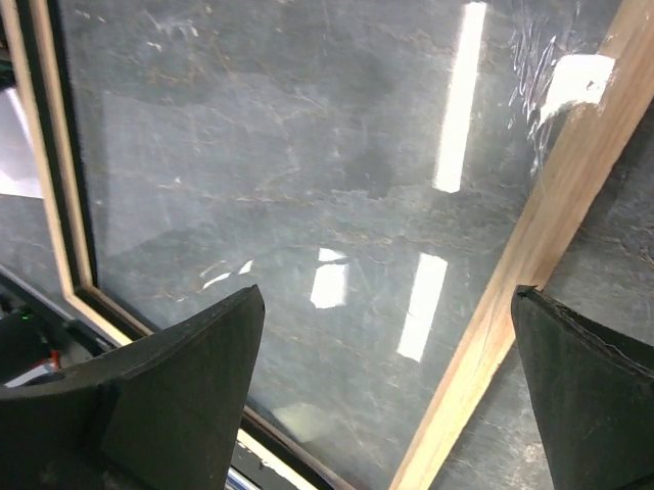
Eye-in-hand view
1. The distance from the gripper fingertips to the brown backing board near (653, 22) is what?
0.114 meters
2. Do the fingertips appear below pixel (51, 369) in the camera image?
no
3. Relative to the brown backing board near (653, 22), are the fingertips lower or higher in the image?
lower
